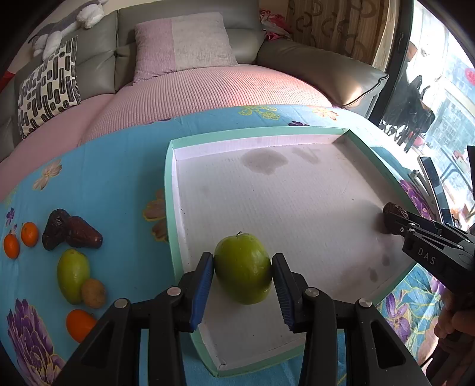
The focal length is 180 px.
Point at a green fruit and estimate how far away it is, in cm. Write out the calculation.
Position in the image: (241, 259)
Edge pixels: (217, 277), (270, 261)
Apparent size = √((270 - 217)² + (277 - 261)²) = 55 px
Physical size ≈ 3.5 cm
Depth = focal length × physical size / apparent size = 180 × 3.5 / 55 = 11.5 cm
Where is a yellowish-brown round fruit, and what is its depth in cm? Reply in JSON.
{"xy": [96, 300], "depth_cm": 9.9}
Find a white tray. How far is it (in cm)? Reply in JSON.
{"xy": [312, 194], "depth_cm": 19.5}
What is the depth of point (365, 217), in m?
0.18
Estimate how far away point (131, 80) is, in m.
0.55
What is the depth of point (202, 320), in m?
0.12
